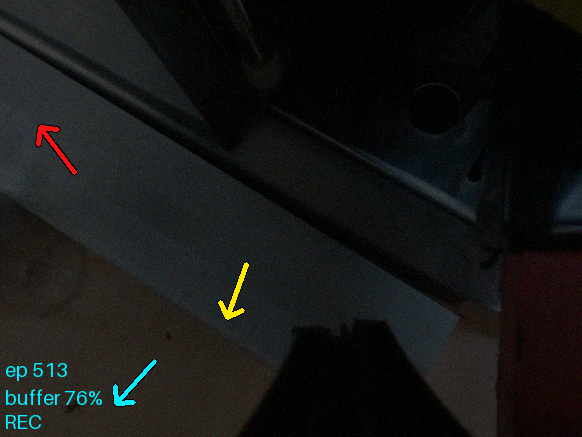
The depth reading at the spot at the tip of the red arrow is 0.27 metres.
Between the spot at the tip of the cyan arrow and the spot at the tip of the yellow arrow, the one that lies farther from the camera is the spot at the tip of the cyan arrow.
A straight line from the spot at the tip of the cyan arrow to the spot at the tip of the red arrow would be 0.12 metres long.
